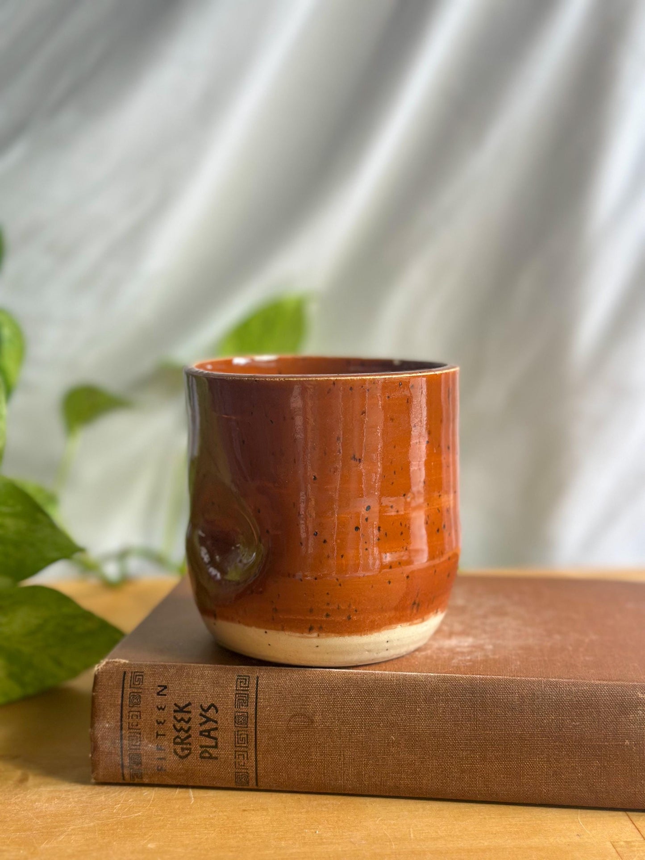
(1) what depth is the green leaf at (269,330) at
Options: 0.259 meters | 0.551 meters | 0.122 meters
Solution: 0.551 meters
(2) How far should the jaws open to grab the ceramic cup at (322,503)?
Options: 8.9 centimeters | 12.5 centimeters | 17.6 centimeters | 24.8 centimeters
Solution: 8.9 centimeters
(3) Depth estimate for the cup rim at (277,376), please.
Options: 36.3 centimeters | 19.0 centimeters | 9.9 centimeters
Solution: 36.3 centimeters
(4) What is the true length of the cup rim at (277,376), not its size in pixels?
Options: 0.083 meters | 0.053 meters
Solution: 0.083 meters
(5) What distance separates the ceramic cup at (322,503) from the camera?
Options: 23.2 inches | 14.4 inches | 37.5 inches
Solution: 14.4 inches
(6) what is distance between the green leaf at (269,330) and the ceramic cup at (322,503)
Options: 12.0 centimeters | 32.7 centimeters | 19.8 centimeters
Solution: 19.8 centimeters
